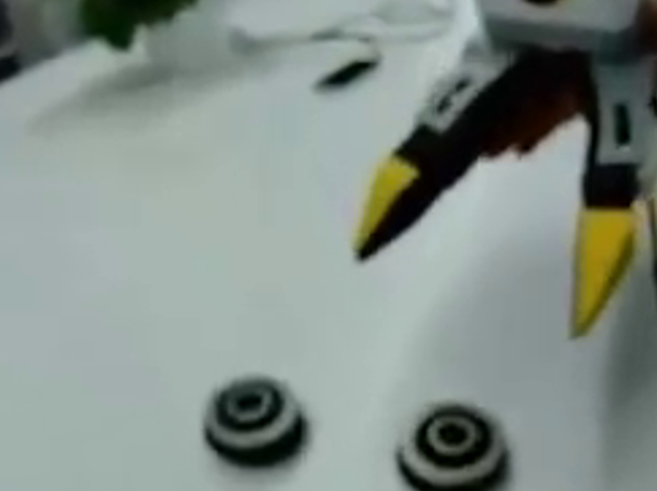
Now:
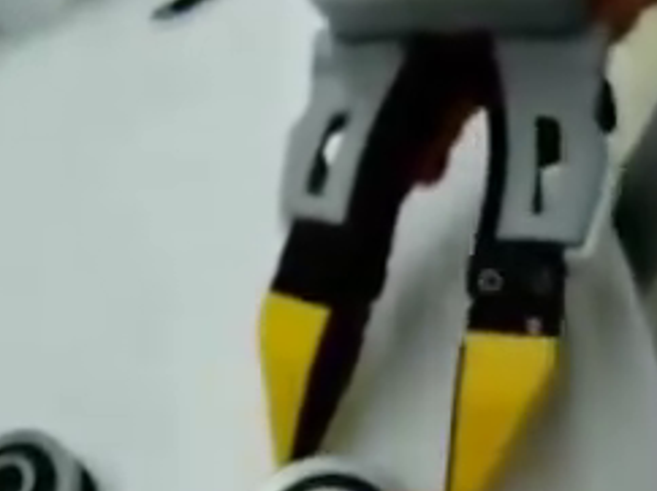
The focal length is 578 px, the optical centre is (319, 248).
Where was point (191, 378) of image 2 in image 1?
[368, 357]
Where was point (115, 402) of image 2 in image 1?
[314, 368]
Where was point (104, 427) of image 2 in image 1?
[307, 382]
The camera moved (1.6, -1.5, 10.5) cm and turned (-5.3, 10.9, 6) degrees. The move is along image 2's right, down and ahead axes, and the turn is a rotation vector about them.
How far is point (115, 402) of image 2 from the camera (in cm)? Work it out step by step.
Same point in image 1: (314, 368)
Lens distortion: too large to triangulate
Depth ≈ 17.8 cm
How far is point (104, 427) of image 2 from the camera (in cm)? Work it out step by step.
Same point in image 1: (307, 382)
Lens distortion: too large to triangulate
Depth ≈ 17.0 cm
